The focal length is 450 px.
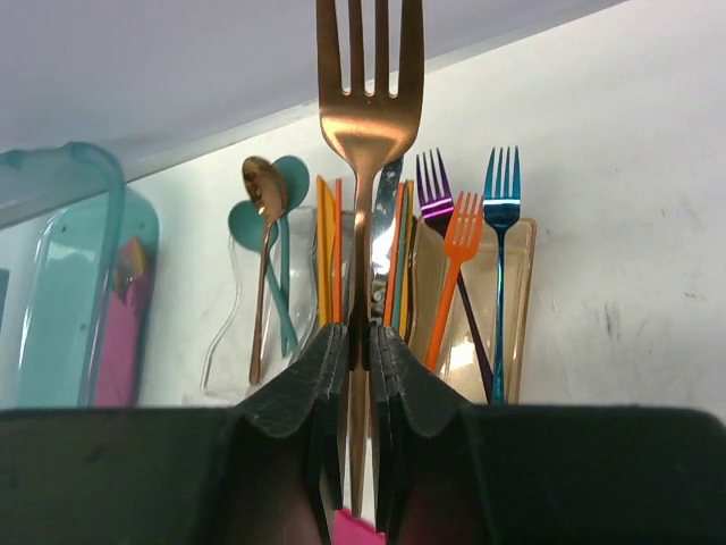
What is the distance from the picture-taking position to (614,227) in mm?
334

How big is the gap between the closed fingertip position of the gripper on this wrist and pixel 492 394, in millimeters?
211

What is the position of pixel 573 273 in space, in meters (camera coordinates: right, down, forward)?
(0.161, 0.002, 0.338)

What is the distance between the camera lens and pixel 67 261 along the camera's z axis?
53.0 centimetres

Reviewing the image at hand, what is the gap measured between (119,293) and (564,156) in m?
0.435

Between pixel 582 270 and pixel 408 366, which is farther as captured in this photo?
pixel 582 270

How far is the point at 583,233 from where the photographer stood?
1.117 ft

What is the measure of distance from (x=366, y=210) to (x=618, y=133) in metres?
0.311

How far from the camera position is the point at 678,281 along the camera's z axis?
31.2cm

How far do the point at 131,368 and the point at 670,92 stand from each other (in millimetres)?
537

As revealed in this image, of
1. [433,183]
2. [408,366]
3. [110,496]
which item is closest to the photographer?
[110,496]

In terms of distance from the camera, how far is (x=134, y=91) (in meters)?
0.407

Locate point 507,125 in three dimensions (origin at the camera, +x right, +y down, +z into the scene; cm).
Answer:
(12.4, -12.3, 37.6)

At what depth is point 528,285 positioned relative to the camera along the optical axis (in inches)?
13.53

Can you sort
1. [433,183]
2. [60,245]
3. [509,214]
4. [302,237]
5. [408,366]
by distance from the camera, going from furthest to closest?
[60,245] > [302,237] > [433,183] > [509,214] > [408,366]

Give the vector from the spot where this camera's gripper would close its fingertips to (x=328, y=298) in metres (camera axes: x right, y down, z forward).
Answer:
(-0.023, 0.003, 0.206)

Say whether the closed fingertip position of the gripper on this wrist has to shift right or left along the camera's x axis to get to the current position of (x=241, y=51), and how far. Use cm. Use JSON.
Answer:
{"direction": "left", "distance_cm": 9.8}

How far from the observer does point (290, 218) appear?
0.386 m

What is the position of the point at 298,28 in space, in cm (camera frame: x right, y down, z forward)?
(-5.0, -19.5, 35.8)

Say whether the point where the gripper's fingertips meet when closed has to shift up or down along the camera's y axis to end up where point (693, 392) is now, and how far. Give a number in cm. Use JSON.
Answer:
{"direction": "down", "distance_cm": 6.3}

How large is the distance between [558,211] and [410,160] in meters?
0.124

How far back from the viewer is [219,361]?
0.434m

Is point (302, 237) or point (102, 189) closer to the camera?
point (302, 237)

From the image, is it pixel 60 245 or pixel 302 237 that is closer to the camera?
pixel 302 237

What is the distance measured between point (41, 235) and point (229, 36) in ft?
1.241

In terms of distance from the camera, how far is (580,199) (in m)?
0.345

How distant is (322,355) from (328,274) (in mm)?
246
